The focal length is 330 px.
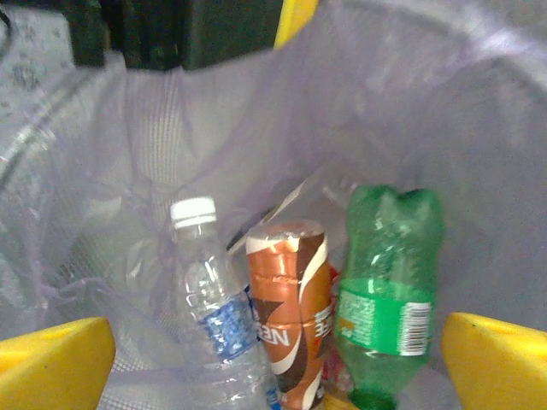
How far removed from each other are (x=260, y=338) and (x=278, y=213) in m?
0.101

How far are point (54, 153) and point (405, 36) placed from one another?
174mm

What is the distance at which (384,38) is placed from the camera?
0.480 ft

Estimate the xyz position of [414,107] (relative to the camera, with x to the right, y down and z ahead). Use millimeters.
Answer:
(67, -47, 159)

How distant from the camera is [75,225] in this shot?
0.190 metres

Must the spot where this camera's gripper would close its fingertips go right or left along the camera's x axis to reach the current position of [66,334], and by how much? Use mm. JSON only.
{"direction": "left", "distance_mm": 51}

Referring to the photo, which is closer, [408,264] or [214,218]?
[408,264]

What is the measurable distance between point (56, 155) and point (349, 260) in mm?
179

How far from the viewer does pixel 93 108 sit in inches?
6.59

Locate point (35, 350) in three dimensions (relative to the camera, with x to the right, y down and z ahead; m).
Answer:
(-0.051, 0.031, 0.071)

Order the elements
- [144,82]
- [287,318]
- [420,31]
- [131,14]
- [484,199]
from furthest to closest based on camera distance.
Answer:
[287,318]
[144,82]
[484,199]
[420,31]
[131,14]

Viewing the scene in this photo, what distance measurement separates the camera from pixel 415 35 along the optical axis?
0.136 meters

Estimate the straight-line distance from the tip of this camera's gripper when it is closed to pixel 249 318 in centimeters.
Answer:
16.0

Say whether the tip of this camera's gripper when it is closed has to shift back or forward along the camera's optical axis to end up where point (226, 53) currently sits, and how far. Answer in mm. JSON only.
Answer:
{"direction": "forward", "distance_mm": 31}

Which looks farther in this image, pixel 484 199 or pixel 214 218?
pixel 214 218

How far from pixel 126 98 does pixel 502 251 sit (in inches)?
8.06

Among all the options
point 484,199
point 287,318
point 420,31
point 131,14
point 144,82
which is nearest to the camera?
point 131,14

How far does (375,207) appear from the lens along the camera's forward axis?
0.213m

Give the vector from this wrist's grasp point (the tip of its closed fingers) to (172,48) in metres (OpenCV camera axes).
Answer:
(-0.039, -0.093, 0.029)

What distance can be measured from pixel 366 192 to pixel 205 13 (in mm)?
151

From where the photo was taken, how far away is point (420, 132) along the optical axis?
170 mm

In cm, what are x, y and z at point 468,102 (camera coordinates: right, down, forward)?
(7.9, -4.2, 13.5)

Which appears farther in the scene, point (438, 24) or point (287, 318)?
point (287, 318)

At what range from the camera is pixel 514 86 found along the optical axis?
0.394 ft

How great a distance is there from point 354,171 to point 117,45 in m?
0.184

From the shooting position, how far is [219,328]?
0.760 ft

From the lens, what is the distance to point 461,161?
0.158 metres
